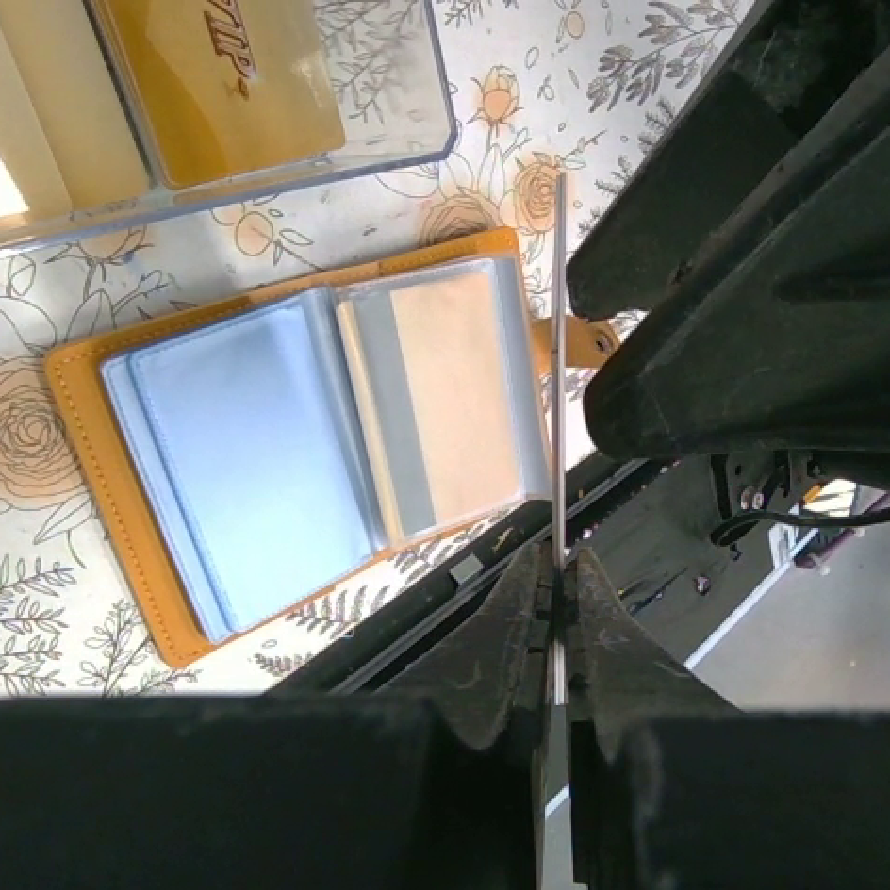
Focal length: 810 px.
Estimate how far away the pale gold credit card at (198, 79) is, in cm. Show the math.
Actual size: about 5.5 cm
Edge pixels: (132, 96), (323, 49)
Apparent size = sqrt((323 - 132)^2 + (96 - 49)^2) = 197 px
Distance from the camera = focal length * actual size / apparent size = 810 * 5.5 / 197 = 22.6 cm
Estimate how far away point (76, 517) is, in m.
0.223
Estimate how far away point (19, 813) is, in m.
0.031
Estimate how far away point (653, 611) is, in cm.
41.9
